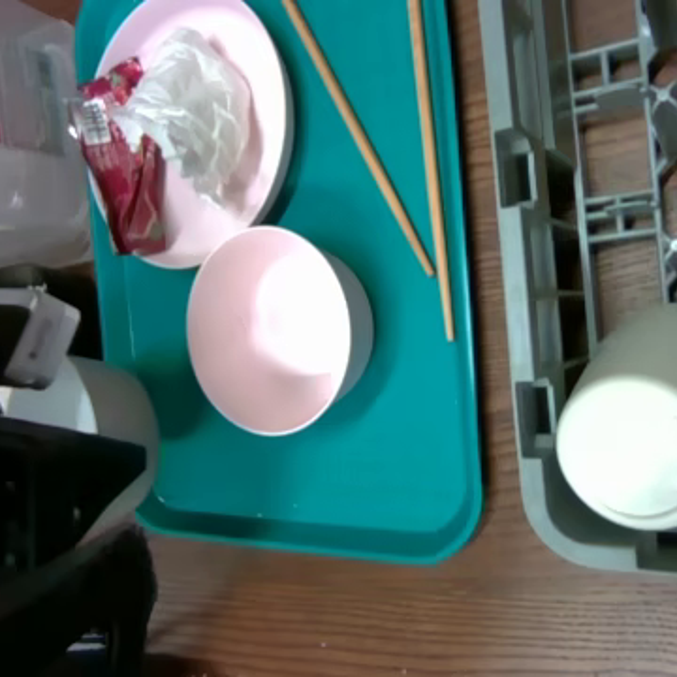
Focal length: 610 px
What left-right shift would put the TCP in line with the red wrapper at (128, 172)? Answer: left: 21.2 centimetres
How far apart sideways are the gripper tips and the bowl at (279, 320), and in what direction? Answer: left: 9.9 centimetres
Advance the TCP 57 centimetres along its approach direction: would it remain short of the teal tray at (358, 488)? Return a boolean. Answer: false
